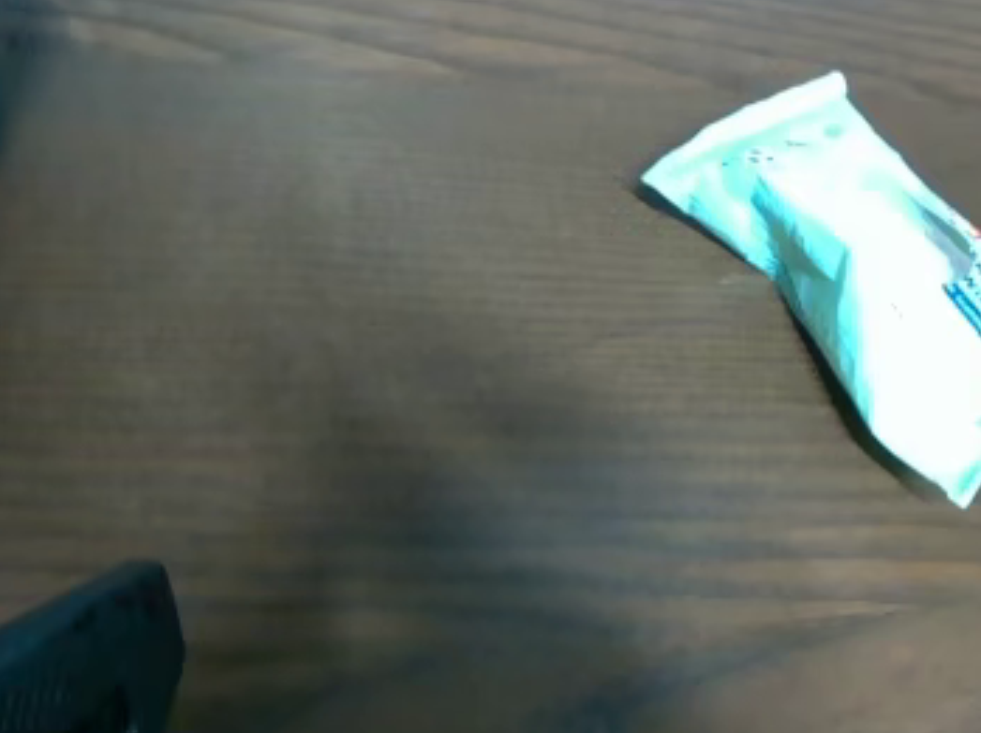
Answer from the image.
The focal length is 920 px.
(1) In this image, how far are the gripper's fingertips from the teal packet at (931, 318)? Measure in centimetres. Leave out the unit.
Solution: 16.3
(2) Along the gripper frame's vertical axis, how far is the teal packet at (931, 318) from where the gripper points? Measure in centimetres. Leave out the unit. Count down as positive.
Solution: 3.6
